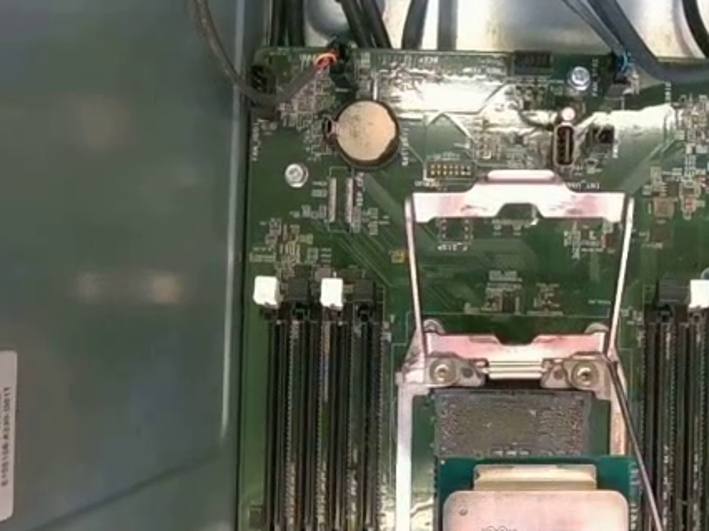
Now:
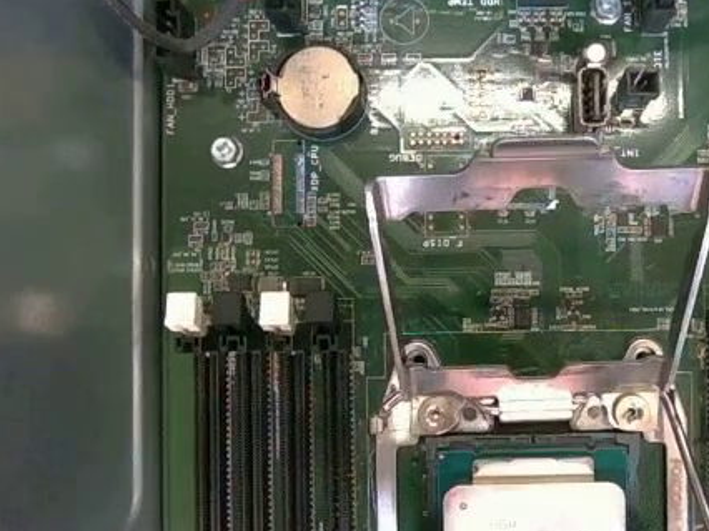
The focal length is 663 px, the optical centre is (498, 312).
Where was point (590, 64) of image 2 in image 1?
[563, 122]
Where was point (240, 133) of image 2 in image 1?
[306, 161]
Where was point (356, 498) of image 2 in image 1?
[382, 432]
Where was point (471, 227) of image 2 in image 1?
[473, 236]
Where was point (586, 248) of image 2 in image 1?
[557, 255]
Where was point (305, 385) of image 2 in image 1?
[348, 347]
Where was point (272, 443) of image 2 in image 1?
[322, 389]
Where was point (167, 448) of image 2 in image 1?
[245, 390]
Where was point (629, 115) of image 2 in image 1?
[593, 158]
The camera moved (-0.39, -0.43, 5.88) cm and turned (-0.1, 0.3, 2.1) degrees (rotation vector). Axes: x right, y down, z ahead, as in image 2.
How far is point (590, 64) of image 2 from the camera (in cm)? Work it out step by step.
Same point in image 1: (563, 122)
Lens distortion: small
Without the rotation = (563, 122) rotated by (0.1, -0.3, -2.1) degrees = (553, 119)
Parallax in y = 119 − 64 = 55 px
Pixels from centre = 119 − 312 = -193 px
Depth = (focal length × move down − pixels from centre × move ahead) ÷ parallax = (663 × (-0.43) − (-193) × 5.88) ÷ 55 = (-285.09 − (-1134.84)) ÷ 55 = 849.75 ÷ 55 = 15.4 cm
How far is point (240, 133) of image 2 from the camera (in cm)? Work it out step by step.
Same point in image 1: (306, 161)
Lens distortion: small
Without the rotation = (306, 161) rotated by (0.1, -0.3, -2.1) degrees = (297, 167)
Parallax in x = 297 − 240 = 57 px
Pixels from centre = 297 − 498 = -201 px
Depth = (focal length × move right − pixels from centre × move ahead) ÷ parallax = (663 × (-0.39) − (-201) × 5.88) ÷ 57 = (-258.57 − (-1181.88)) ÷ 57 = 923.31 ÷ 57 = 16.2 cm
